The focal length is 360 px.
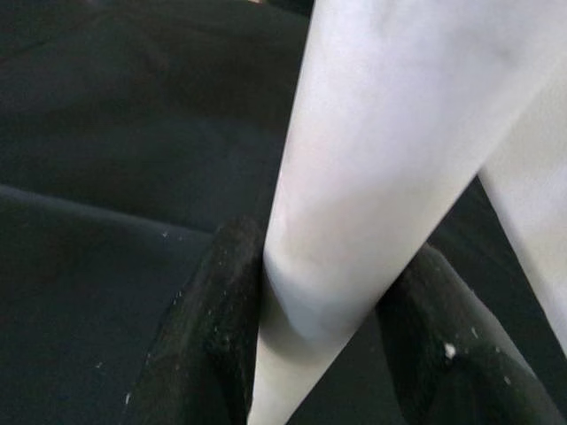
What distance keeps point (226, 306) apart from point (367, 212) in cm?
2.9

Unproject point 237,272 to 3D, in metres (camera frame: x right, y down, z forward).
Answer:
(-0.009, 0.012, 0.069)

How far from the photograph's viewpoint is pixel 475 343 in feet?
0.189

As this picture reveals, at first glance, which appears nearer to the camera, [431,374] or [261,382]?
[431,374]

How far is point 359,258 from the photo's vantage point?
0.061 metres

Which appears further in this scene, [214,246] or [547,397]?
[214,246]

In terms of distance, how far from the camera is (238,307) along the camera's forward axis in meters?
0.064

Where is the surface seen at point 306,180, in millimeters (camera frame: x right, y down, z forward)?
(4, -5, 60)

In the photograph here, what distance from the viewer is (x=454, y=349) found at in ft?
0.192

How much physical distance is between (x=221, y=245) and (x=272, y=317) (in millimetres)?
20

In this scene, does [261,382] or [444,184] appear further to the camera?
[261,382]

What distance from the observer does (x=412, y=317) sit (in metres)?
0.067

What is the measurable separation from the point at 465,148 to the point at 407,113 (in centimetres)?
1.1

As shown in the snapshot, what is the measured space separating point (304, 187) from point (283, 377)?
2.36 inches

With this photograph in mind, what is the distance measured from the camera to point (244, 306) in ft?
0.219

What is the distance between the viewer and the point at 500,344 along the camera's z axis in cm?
5.7

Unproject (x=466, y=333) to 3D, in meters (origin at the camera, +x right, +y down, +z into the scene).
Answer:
(0.030, 0.021, 0.059)

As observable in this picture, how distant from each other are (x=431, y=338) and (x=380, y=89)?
43mm

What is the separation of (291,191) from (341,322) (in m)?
0.031

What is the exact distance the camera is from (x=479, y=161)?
0.056 meters

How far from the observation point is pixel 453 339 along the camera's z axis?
0.059 meters
